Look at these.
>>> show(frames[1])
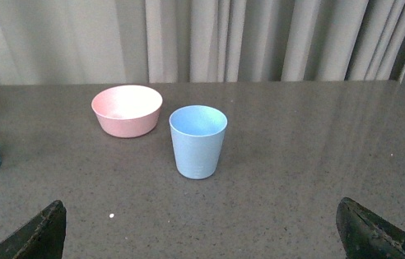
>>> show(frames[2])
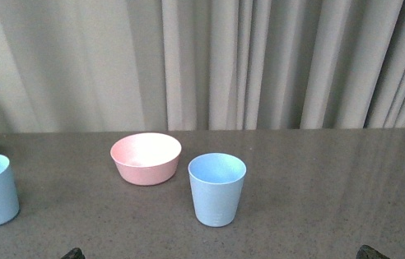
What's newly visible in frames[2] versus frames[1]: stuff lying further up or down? up
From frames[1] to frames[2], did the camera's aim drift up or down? up
